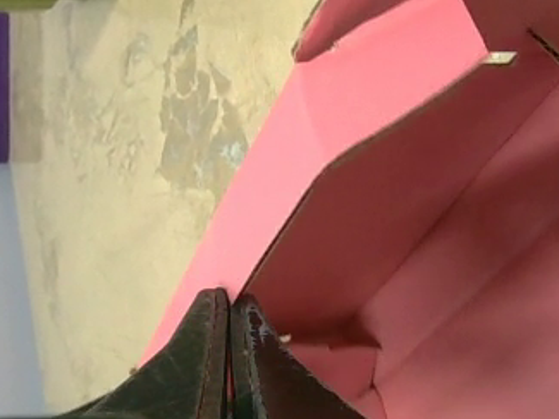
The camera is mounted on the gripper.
Operator: in the picture how much farther away the surface at (506,380) is than the surface at (508,97)
Answer in a sentence.
Robot: Measured from the camera, the surface at (506,380) sits behind the surface at (508,97) by 2.6 centimetres.
Operator: closest to cam between the surface at (24,364) and the surface at (305,318)? Answer in a sentence.
Robot: The surface at (24,364) and the surface at (305,318) differ in depth, and the closer of them is the surface at (305,318).
Operator: Depth estimate for the surface at (528,242), please. Answer in a sentence.
Robot: Measured from the camera, the surface at (528,242) is 16.7 centimetres away.
Operator: Say how far the surface at (422,382) is from the surface at (24,364). Answer in a sentence.
Robot: Taking depth into account, the surface at (422,382) and the surface at (24,364) are 68.7 centimetres apart.
Operator: How far is the surface at (506,380) to the surface at (305,318)? Answer in a sentence.
Robot: The surface at (305,318) lies at a distance from the surface at (506,380) of about 5.5 centimetres.
Operator: For my depth test, please say which of the surface at (422,382) and the surface at (59,313) is the farther object. Answer in a sentence.
Robot: Looking at the surface at (422,382) and the surface at (59,313), the one further back is the surface at (59,313).
Operator: How far apart, point to point, are the surface at (528,242) and the surface at (59,313)? Answer in a sentence.
Robot: distance from the surface at (528,242) to the surface at (59,313) is roughly 56.2 centimetres
